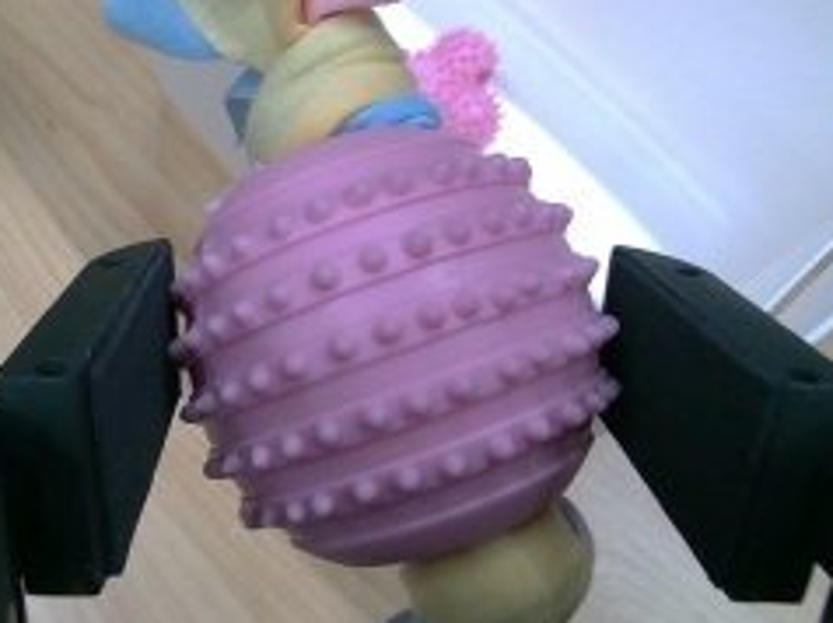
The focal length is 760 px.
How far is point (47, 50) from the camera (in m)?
0.356
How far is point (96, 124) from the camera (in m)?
0.341
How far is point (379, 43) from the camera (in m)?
0.114
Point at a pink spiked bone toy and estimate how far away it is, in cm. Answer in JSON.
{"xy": [386, 344], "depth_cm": 7.8}
